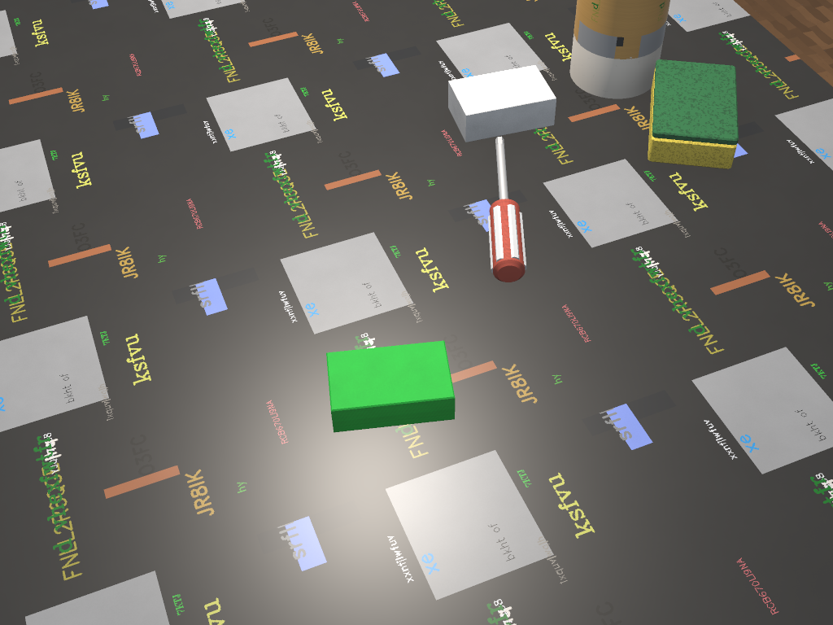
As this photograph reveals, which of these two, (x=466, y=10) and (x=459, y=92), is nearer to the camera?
(x=459, y=92)

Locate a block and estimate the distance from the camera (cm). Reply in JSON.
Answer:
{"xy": [501, 102], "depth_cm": 86.4}

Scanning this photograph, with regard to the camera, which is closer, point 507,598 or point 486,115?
point 507,598

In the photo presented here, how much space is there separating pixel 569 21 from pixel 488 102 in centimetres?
18.4

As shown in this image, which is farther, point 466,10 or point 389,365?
point 466,10

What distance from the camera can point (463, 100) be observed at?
867 mm

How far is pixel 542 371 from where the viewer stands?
2.328 feet

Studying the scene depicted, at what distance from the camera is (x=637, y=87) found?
0.907 meters

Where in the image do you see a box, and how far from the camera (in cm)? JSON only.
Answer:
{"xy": [390, 386], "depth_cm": 67.3}

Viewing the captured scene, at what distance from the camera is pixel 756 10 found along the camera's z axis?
7.385 feet

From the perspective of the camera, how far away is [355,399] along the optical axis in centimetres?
66.6

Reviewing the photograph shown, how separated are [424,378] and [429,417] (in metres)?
0.026

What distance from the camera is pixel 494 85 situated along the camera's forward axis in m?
0.881

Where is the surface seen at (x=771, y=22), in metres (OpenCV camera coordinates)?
(0.743, -0.607, 2.218)

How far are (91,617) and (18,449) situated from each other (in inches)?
5.32

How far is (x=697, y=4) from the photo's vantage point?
1.009m

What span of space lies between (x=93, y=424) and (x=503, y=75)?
44.1 centimetres

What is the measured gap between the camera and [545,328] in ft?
2.413

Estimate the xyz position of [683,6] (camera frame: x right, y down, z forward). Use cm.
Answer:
(25.4, -29.0, 100.7)
